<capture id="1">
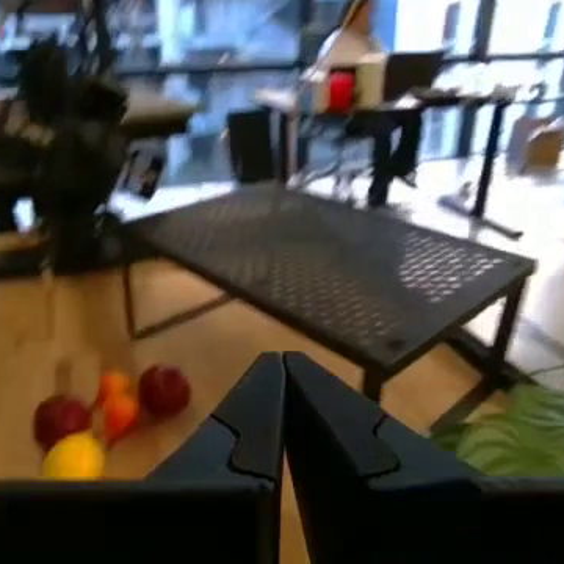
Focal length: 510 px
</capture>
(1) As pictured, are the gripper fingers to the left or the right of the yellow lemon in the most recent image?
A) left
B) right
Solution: B) right
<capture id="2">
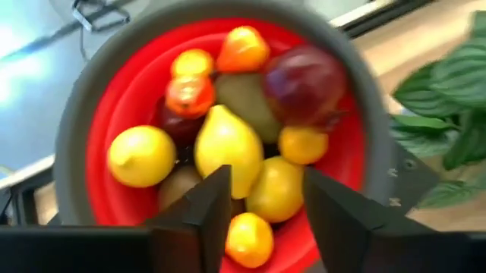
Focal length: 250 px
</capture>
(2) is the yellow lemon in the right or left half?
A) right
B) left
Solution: B) left
